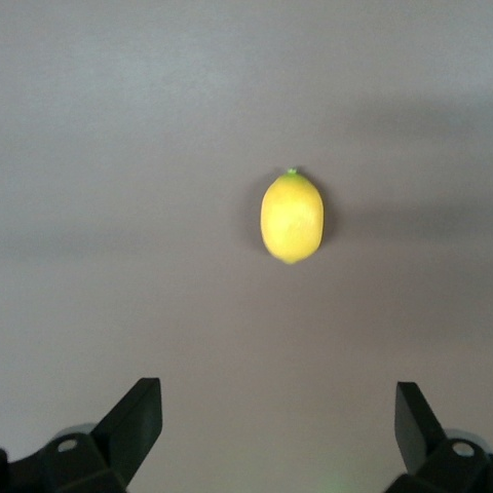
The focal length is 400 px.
Fingers up or down in cam image for the lemon	up
sensor-to-lemon distance	376 millimetres
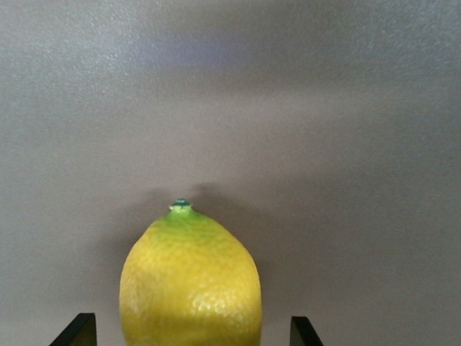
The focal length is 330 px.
Fingers up or down in cam image for the lemon at <190, 309>	up
sensor-to-lemon at <190, 309> distance	121 millimetres
